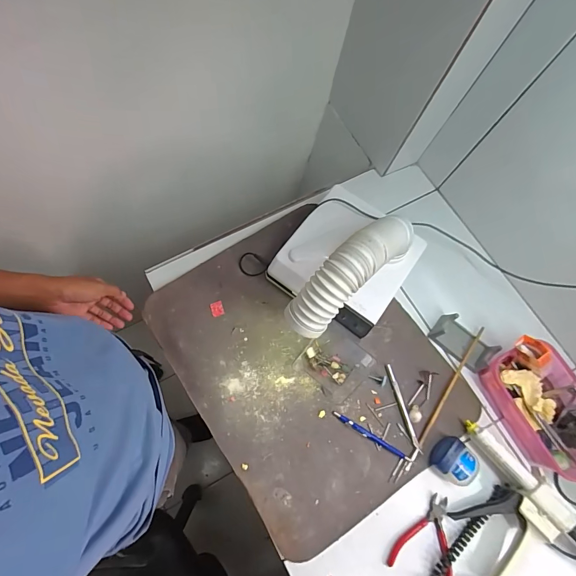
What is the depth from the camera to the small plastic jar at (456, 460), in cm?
54.6
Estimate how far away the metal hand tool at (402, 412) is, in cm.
58.4
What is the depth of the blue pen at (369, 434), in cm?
56.8
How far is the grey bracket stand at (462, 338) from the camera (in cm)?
61.0
